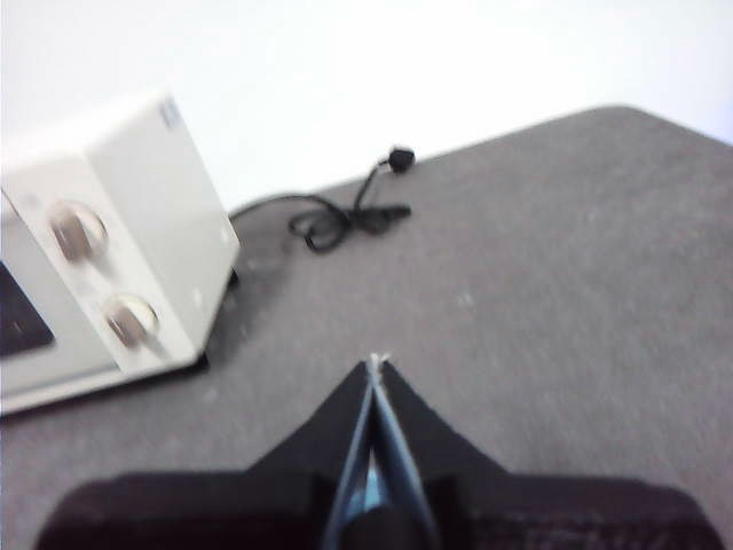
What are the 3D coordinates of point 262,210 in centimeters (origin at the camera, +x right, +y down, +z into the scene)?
(-16.9, -9.4, 77.2)

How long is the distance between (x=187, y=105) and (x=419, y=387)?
536 millimetres

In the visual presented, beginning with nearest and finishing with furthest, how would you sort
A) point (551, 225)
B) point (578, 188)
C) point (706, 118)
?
point (551, 225) → point (578, 188) → point (706, 118)

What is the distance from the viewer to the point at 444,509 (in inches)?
2.44

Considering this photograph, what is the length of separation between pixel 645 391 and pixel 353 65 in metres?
0.558

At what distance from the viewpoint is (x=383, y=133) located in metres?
0.753

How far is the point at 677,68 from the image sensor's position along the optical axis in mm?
738

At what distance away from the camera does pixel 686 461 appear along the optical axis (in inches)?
10.68

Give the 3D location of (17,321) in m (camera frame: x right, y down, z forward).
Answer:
(-0.271, 0.037, 0.392)

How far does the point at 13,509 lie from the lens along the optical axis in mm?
365

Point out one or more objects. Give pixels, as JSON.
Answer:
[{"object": "cord", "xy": [345, 219]}]

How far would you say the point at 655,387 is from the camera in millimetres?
315

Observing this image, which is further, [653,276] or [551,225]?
[551,225]

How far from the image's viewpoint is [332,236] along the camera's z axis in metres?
0.619

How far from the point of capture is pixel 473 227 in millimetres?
552

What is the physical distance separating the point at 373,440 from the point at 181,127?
0.475 m

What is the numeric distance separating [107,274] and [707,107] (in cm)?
83.1

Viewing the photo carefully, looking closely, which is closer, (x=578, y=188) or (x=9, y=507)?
(x=9, y=507)
